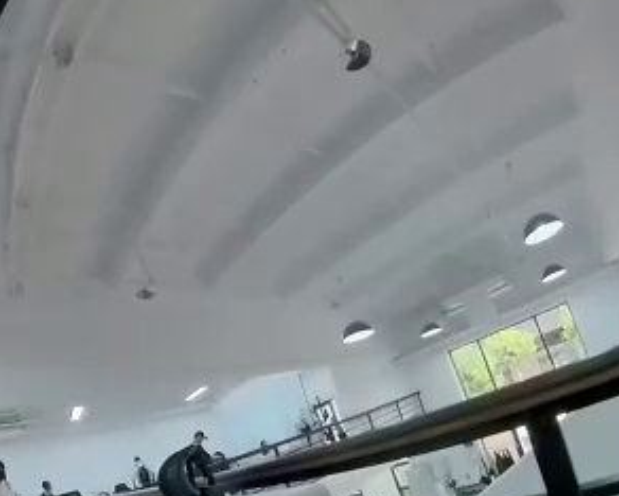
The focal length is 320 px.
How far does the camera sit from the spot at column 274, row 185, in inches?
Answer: I'd estimate 154.3 inches.
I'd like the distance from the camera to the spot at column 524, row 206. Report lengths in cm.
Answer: Its depth is about 464.2 centimeters.
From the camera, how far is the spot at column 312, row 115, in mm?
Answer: Roughly 3217 millimeters from the viewpoint.
